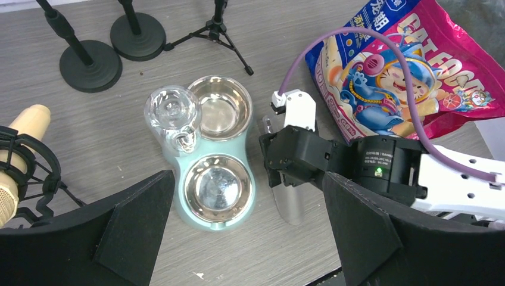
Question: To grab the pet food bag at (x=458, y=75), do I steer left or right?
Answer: Right.

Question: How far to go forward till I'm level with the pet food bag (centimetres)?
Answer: 20.9 cm.

